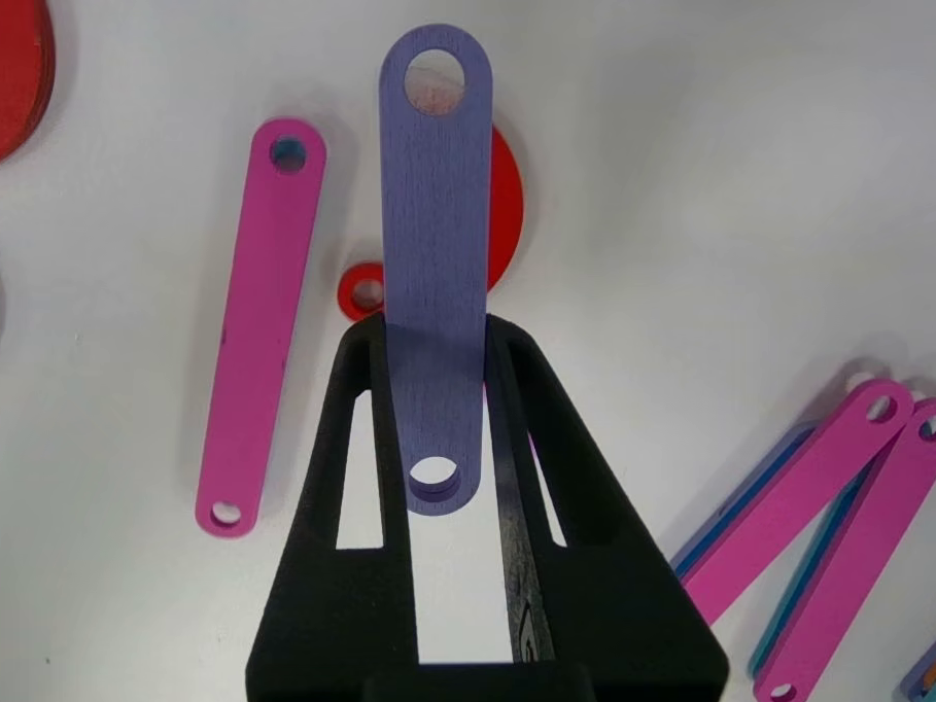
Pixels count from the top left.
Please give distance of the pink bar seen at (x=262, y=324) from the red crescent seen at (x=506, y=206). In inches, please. Approximately 3.0 in
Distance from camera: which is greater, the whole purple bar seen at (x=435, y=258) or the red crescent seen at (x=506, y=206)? The red crescent
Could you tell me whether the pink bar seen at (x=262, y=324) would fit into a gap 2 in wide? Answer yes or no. Yes
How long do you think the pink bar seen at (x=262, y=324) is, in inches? Approximately 5.1 in
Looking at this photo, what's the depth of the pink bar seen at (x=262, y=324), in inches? Approximately 7.5 in
